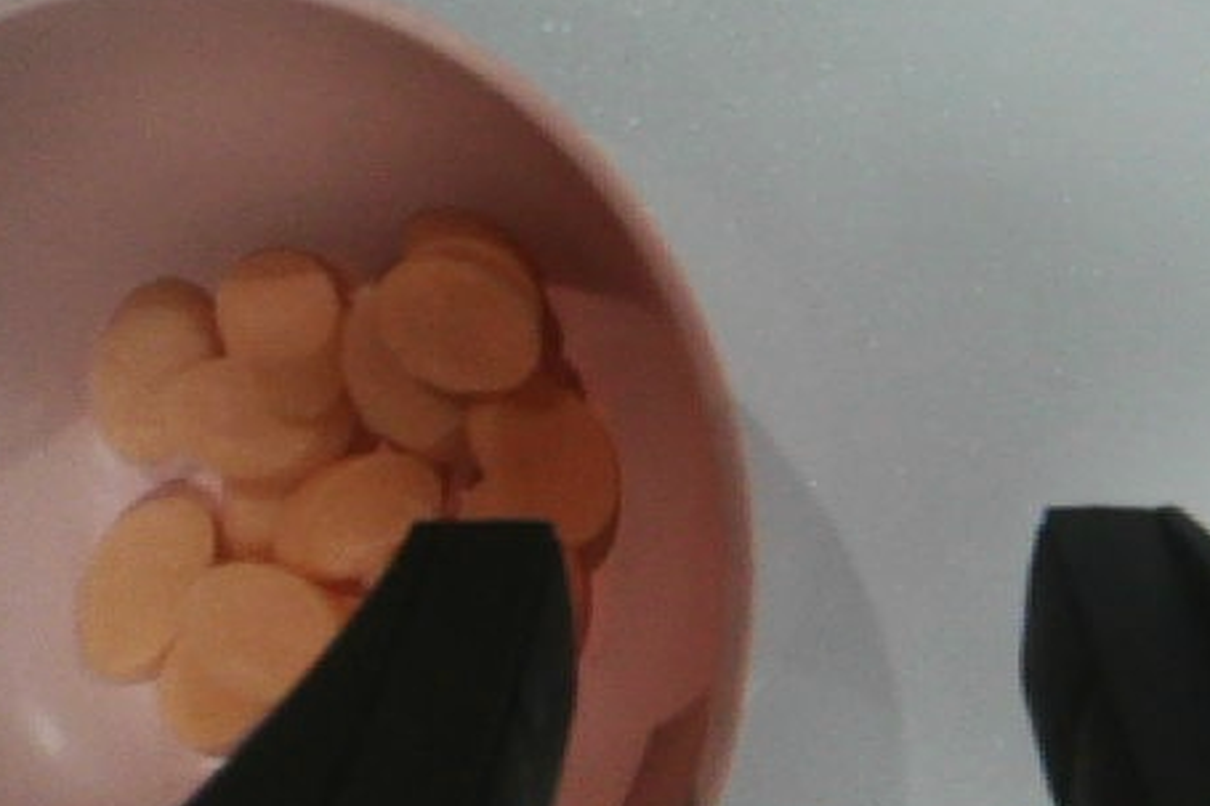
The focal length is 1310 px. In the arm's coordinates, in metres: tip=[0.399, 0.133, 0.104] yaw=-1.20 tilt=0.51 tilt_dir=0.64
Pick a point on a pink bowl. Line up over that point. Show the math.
Pink bowl: at (131, 126)
Spot straight below the gripper: (878, 535)
Offset right in the image: about -0.092 m
Offset up in the image: about 0.058 m
Image right, in the arm's axes = (cos(yaw), sin(yaw)) = (cos(-1.20), sin(-1.20)) = (0.362, -0.932)
Image up, in the arm's axes = (-sin(yaw), cos(yaw)) = (0.932, 0.362)
Move = offset right * image right + offset up * image up = -0.092 * (0.362, -0.932) + 0.058 * (0.932, 0.362) = (0.021, 0.107) m
New position = tip + move = (0.399, 0.133) + (0.021, 0.107) = (0.420, 0.240) m
Length of the move = sqrt(0.021^2 + 0.107^2) = 0.109 m
Lined up before moving (within 0.02 m)? 0.109 >= 0.02, so no
